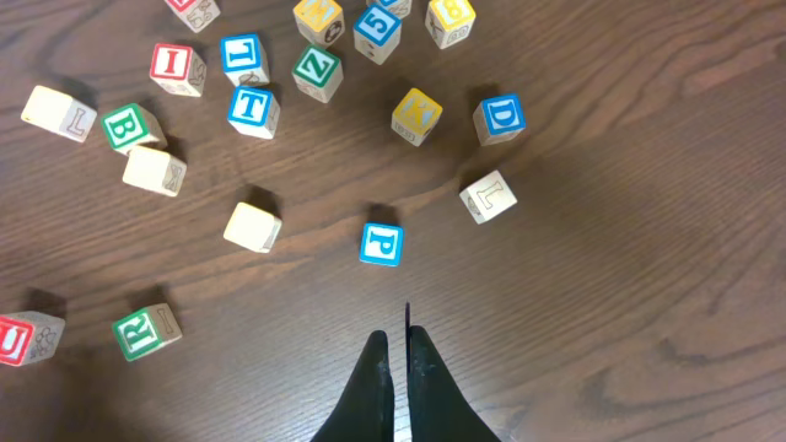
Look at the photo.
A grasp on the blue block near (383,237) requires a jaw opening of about 3 centimeters.
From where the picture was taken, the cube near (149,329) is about 29 centimeters away.
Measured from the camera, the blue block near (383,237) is 31 centimeters away.
